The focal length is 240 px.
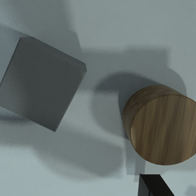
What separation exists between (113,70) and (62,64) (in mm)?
43

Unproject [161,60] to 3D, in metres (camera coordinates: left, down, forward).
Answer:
(-0.034, -0.021, 0.140)

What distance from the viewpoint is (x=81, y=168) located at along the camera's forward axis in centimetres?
15.3

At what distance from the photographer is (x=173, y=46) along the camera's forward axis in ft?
0.454

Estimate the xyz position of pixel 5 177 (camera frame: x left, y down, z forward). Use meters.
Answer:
(0.059, 0.051, 0.151)

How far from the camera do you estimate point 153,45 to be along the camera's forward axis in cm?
13.7

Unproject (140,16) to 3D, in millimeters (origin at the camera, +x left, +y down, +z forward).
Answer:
(-22, -43, 133)

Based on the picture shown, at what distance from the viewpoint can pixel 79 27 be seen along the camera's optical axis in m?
0.132

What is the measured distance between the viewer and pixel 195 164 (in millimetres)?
157

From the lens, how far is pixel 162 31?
0.136 m

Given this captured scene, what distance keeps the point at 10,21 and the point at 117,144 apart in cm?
9.5

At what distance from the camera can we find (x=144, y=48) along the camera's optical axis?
0.137 meters

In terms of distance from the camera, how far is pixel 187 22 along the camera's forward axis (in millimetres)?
136

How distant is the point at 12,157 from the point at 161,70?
103 millimetres

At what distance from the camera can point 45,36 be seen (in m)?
0.131
